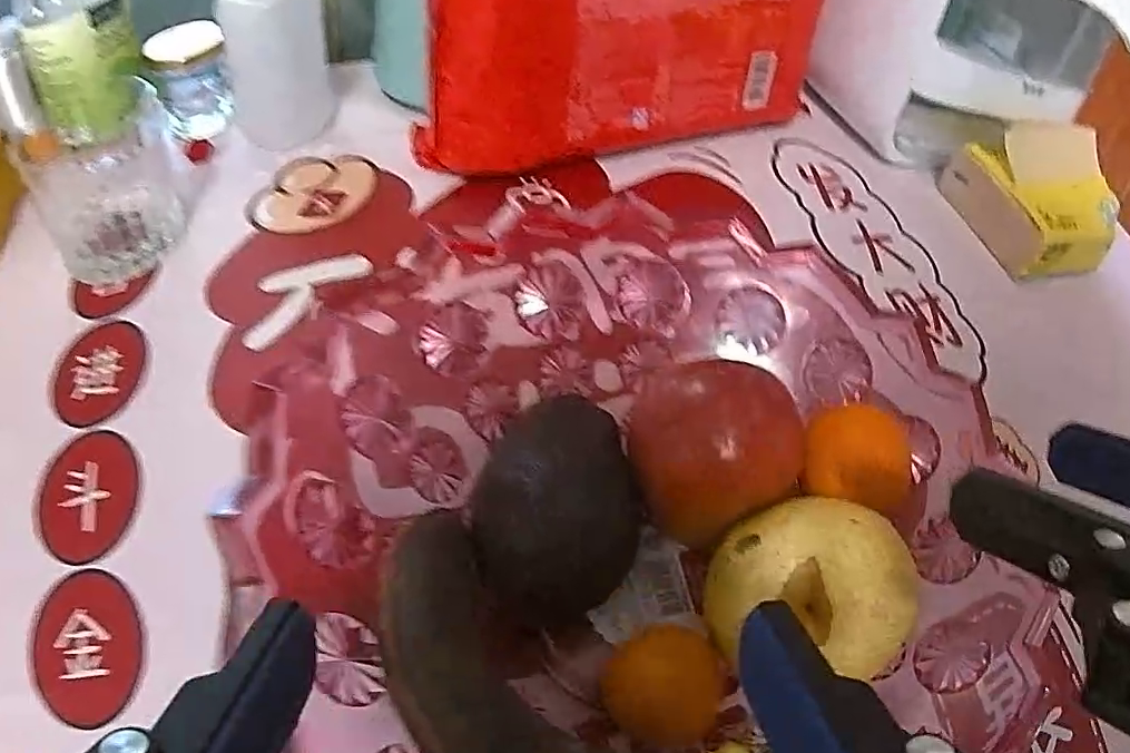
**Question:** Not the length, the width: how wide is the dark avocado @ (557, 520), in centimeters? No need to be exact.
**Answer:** 5 centimeters.

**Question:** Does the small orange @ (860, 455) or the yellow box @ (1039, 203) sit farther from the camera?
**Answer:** The yellow box.

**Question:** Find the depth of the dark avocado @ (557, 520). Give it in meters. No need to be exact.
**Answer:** 0.21 meters.

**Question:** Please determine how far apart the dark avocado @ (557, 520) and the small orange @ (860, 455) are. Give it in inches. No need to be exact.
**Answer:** 4 inches.

